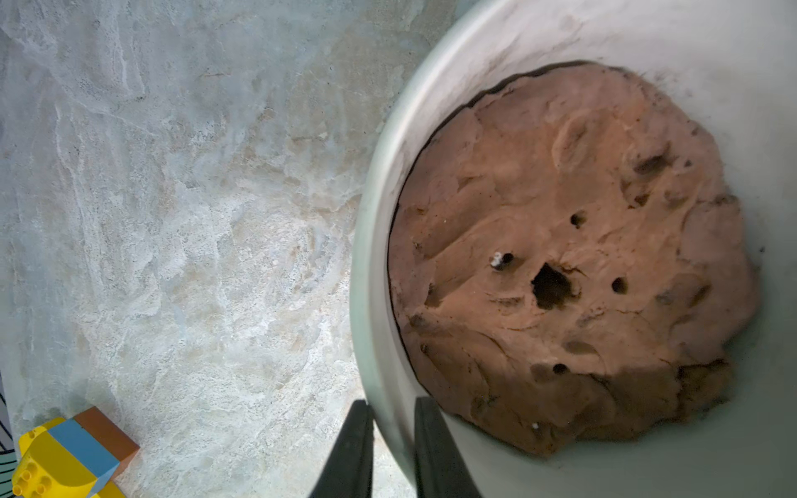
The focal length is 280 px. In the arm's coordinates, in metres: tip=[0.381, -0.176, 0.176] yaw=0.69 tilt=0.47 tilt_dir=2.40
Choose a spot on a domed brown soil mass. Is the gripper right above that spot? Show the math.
Domed brown soil mass: at (585, 369)
Going straight down, the gripper lands at: (394, 410)
Offset right in the picture: about 0.095 m
Offset up in the picture: about -0.006 m (measured parallel to the ground, though from here the point appears above the landing spot)
Picture right, in the arm's axes = (cos(yaw), sin(yaw)) = (cos(0.69), sin(0.69)) = (0.771, 0.637)
Picture up, in the arm's axes = (-sin(yaw), cos(yaw)) = (-0.637, 0.771)
Move = offset right * picture right + offset up * picture up = 0.095 * (0.771, 0.637) + (-0.006) * (-0.637, 0.771) = (0.077, 0.056) m
Target = tip + move = (0.381, -0.176) + (0.077, 0.056) = (0.458, -0.120) m
Length of the move = sqrt(0.077^2 + 0.056^2) = 0.095 m
Lined up (within 0.02 m)? 0.095 >= 0.02, so no
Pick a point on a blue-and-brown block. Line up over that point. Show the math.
Blue-and-brown block: at (67, 433)
Going straight down, the gripper lands at: (394, 410)
Offset right in the picture: about -0.316 m
Offset up in the picture: about -0.106 m
Picture right, in the arm's axes = (cos(yaw), sin(yaw)) = (cos(0.69), sin(0.69)) = (0.771, 0.637)
Picture up, in the arm's axes = (-sin(yaw), cos(yaw)) = (-0.637, 0.771)
Move = offset right * picture right + offset up * picture up = -0.316 * (0.771, 0.637) + (-0.106) * (-0.637, 0.771) = (-0.176, -0.283) m
Target = tip + move = (0.381, -0.176) + (-0.176, -0.283) = (0.205, -0.459) m
Length of the move = sqrt((-0.176)^2 + (-0.283)^2) = 0.333 m
Lined up already (within 0.02 m)? 0.333 >= 0.02, so no
